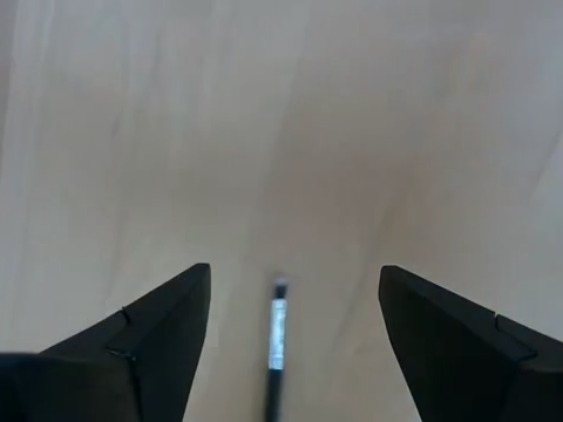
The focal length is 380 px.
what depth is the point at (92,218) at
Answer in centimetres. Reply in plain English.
Measured from the camera, the point at (92,218) is 13.9 cm away.
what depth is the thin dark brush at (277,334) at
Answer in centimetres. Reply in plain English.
Measured from the camera, the thin dark brush at (277,334) is 15.3 cm away.
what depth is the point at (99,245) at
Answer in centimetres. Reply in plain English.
Measured from the camera, the point at (99,245) is 14.2 cm away.
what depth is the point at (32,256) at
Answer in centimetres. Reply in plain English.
Measured from the camera, the point at (32,256) is 14.2 cm away.
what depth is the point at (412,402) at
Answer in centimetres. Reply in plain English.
Measured from the camera, the point at (412,402) is 16.5 cm away.
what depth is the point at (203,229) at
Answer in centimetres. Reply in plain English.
Measured from the camera, the point at (203,229) is 14.2 cm away.
